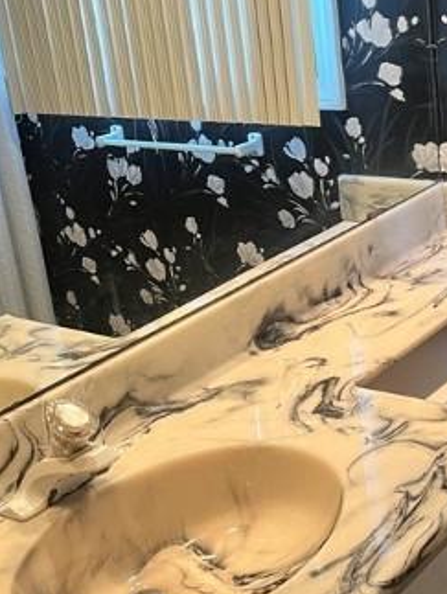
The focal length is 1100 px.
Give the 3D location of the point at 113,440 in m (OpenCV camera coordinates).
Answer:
(-0.15, 0.19, 1.52)

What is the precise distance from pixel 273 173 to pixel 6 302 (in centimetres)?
64

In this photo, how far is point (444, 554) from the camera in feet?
3.93

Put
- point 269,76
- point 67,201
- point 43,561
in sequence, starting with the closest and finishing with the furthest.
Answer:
point 43,561 < point 67,201 < point 269,76

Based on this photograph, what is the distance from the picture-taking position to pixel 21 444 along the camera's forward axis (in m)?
1.41

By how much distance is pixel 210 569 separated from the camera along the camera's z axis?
53.5 inches

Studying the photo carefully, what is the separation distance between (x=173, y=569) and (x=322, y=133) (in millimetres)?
958

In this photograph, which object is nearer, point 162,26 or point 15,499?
point 15,499

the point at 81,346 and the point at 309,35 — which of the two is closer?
the point at 81,346

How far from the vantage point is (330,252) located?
1947mm

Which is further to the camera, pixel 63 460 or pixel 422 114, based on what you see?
pixel 422 114

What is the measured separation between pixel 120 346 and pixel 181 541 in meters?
0.31

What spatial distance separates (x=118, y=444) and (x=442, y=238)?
3.20 feet

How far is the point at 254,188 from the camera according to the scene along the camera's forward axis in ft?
6.12

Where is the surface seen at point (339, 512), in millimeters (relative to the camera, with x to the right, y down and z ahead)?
(133, 247, 1256)

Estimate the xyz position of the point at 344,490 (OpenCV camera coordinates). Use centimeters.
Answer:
(14, 22, 128)

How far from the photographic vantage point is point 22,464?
4.62 feet

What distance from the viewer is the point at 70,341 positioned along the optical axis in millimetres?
1514

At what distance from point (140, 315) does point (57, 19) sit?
43 centimetres

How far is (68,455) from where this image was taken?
1.37m

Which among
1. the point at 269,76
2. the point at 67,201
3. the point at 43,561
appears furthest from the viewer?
the point at 269,76

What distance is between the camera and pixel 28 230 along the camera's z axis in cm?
145

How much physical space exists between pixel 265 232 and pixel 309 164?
198 millimetres
